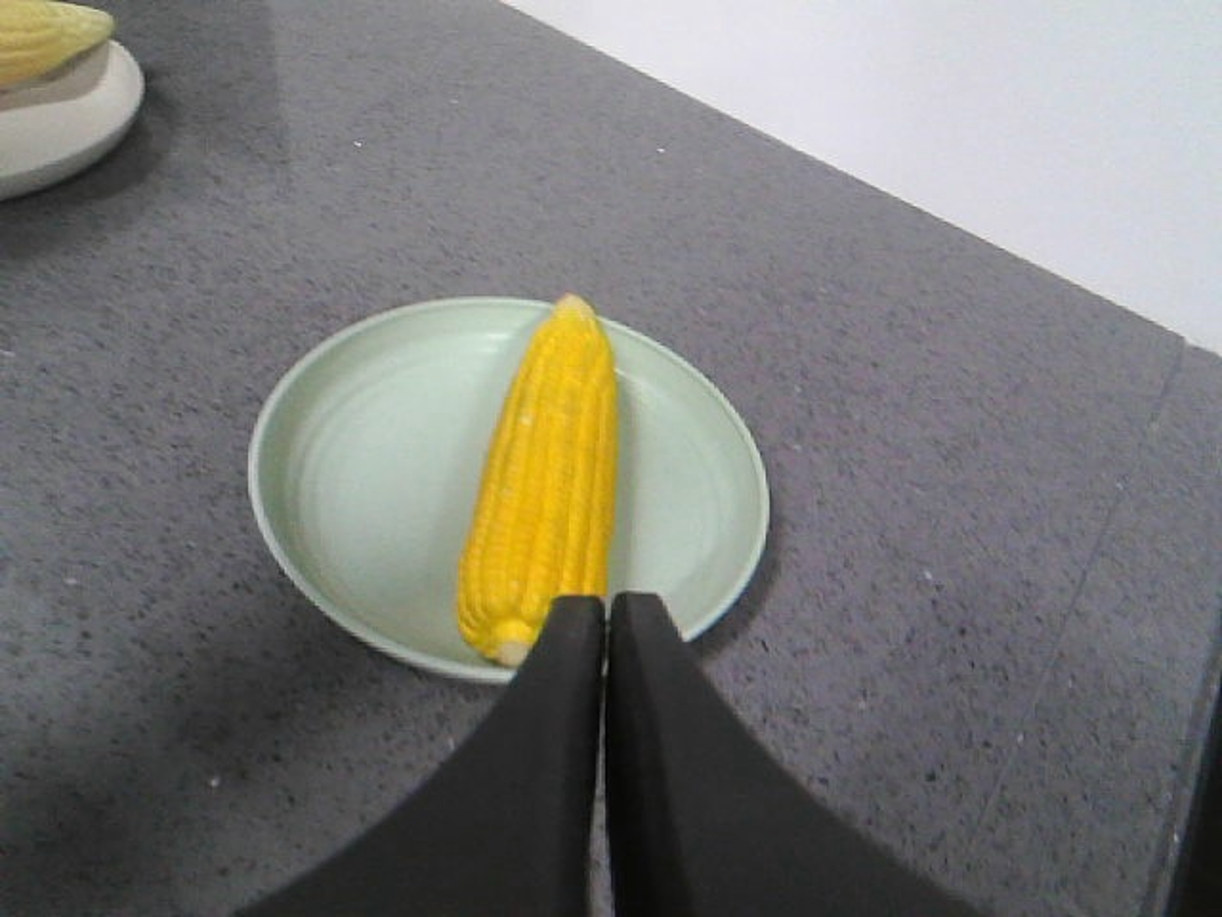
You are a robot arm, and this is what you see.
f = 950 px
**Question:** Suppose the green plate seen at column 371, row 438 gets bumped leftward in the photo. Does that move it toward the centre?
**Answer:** no

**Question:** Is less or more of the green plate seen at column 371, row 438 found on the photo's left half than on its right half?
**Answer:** more

